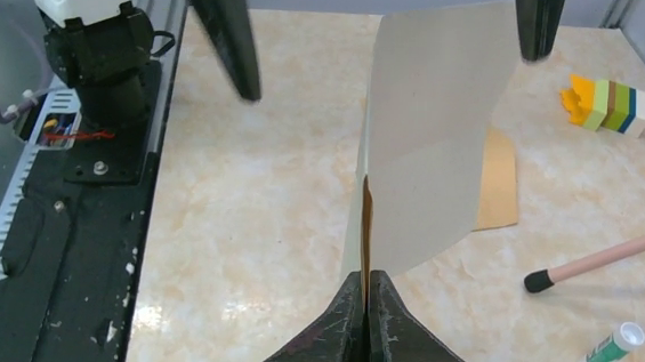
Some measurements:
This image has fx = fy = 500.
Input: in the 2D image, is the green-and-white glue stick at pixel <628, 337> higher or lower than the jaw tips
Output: In the 2D image, the green-and-white glue stick at pixel <628, 337> appears lower than the jaw tips.
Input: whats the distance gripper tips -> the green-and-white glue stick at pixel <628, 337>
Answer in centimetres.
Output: The separation between the fingertips and the green-and-white glue stick at pixel <628, 337> measures 32.6 centimetres.
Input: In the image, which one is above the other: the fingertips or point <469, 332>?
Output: In the image, the fingertips are above point <469, 332>.
